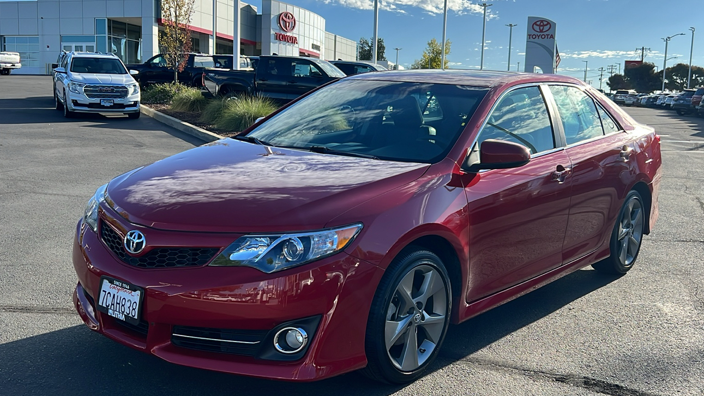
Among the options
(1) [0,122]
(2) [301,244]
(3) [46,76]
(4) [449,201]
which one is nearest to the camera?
(2) [301,244]

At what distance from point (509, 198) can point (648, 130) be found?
2730 millimetres

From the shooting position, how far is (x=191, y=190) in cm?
364

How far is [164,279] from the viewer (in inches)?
126

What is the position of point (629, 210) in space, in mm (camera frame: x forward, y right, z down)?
(5790, 2202, 97)

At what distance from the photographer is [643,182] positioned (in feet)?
19.5

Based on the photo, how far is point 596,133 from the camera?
5.45m

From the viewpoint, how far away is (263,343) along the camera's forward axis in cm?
321

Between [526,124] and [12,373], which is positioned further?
[526,124]

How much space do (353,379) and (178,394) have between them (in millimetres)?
887

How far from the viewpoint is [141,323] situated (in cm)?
332

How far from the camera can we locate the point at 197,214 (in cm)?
334

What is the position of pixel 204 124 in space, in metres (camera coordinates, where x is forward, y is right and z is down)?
(17.63, -3.53, -1.76)

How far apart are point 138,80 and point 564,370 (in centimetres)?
2480

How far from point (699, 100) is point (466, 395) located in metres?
41.4

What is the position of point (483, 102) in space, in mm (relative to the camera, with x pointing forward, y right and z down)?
(4479, 803, -581)

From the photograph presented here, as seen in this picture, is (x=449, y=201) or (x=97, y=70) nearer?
(x=449, y=201)

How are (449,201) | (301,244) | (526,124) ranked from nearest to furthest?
(301,244), (449,201), (526,124)

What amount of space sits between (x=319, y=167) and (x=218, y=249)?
943mm

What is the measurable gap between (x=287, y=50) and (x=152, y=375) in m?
62.8

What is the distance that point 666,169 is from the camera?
44.9 ft

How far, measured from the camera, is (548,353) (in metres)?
4.25

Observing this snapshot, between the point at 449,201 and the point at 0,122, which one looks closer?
the point at 449,201
